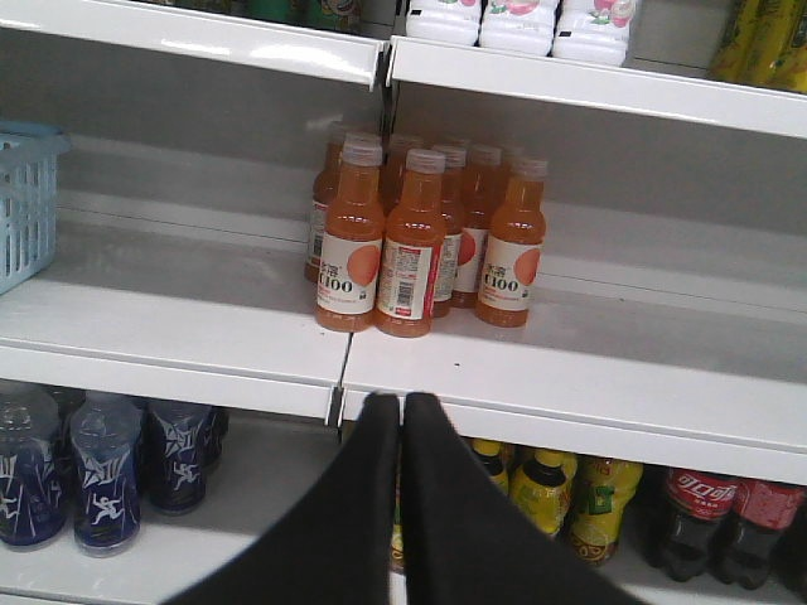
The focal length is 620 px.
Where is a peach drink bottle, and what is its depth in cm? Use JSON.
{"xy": [354, 223], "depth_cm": 63.0}
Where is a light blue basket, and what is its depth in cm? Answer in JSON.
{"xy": [29, 145], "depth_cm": 60.9}
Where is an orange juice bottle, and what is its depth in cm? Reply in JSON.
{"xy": [416, 223], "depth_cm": 63.8}
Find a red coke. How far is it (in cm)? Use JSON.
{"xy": [696, 503], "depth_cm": 75.8}
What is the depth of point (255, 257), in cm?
83.6
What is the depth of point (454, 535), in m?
0.072
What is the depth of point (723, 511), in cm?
76.4
